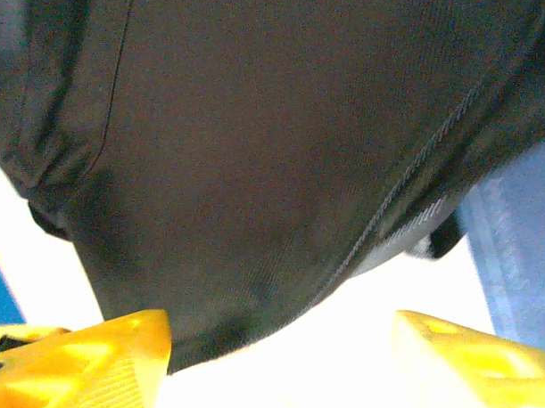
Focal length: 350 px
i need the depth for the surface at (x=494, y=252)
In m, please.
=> 0.16 m
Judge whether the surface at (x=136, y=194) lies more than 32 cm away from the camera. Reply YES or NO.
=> NO
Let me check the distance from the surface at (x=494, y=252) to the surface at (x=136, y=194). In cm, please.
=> 19 cm
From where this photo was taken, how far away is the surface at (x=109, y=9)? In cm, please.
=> 18 cm
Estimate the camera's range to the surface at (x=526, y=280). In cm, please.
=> 16 cm
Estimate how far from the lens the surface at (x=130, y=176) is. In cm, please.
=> 21 cm
